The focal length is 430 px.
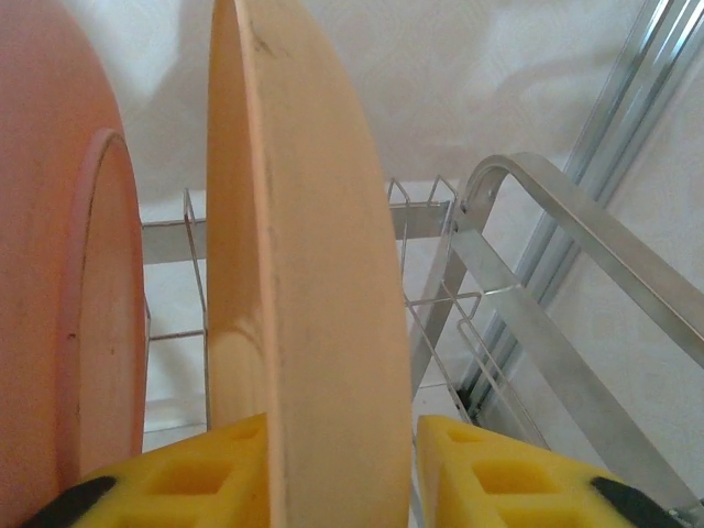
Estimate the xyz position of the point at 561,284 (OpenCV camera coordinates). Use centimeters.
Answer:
(21.7, 1.7, 44.5)

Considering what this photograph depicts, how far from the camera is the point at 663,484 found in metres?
0.160

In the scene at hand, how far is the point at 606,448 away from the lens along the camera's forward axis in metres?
0.182

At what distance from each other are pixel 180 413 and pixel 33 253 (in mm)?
486

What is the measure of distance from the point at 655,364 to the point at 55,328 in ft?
1.365

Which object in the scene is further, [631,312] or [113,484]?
[631,312]

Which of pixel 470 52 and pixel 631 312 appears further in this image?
pixel 631 312

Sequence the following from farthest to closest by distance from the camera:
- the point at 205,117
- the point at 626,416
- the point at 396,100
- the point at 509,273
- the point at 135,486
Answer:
the point at 396,100
the point at 205,117
the point at 509,273
the point at 626,416
the point at 135,486

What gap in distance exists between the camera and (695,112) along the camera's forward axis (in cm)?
30.2

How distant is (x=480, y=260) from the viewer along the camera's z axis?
27.5cm

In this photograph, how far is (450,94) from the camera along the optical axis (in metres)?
0.304

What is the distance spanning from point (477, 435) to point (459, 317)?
431mm

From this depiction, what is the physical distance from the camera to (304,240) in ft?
0.183

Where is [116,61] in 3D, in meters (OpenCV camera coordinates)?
(-0.130, -0.114, 0.237)

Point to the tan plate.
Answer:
[297, 330]

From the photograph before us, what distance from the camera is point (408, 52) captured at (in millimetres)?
276

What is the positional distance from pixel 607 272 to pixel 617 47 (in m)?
0.227

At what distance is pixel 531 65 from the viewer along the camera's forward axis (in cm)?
30.5
